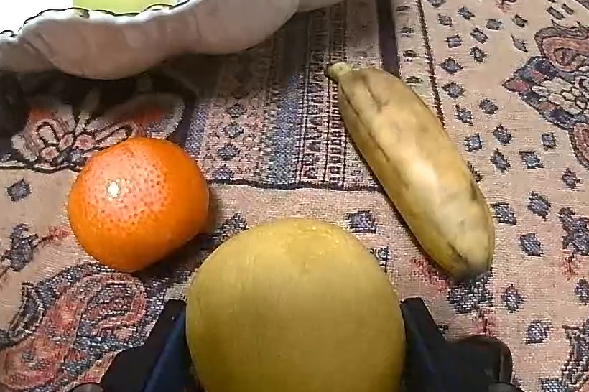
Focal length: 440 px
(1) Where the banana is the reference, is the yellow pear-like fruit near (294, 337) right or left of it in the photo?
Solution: Left
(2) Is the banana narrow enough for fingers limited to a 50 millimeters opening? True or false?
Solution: True
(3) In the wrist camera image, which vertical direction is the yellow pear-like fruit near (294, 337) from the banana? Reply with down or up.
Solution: Down
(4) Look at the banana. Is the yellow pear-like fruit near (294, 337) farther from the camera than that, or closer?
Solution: Closer
